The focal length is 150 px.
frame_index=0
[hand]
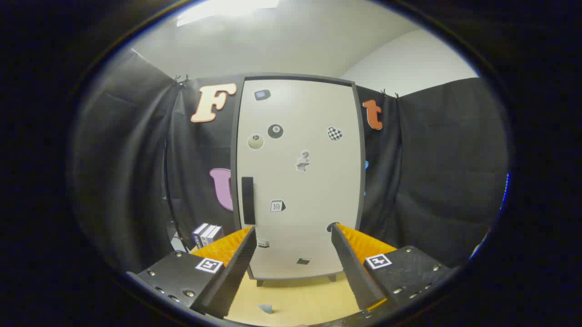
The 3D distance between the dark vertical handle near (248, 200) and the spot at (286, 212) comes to 11 centimetres.
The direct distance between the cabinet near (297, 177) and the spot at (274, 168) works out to 7 centimetres.
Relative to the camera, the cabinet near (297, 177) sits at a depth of 41 centimetres.
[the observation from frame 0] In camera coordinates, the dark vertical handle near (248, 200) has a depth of 39 centimetres.
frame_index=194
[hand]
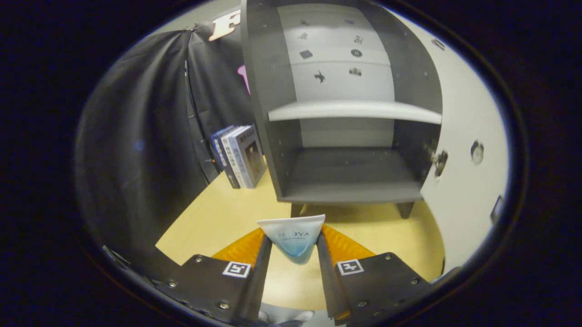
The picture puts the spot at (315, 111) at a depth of 24 centimetres.
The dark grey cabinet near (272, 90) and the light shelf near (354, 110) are 18 centimetres apart.
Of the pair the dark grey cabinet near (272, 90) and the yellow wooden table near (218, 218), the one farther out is the yellow wooden table.
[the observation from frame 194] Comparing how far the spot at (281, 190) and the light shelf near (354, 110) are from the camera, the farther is the spot at (281, 190).
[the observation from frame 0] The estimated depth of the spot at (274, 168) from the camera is 40 centimetres.
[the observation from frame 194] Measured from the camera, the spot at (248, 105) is 71 centimetres away.
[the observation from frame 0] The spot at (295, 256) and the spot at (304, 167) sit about 34 centimetres from each other.
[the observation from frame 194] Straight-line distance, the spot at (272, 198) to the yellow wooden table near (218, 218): 22 centimetres.
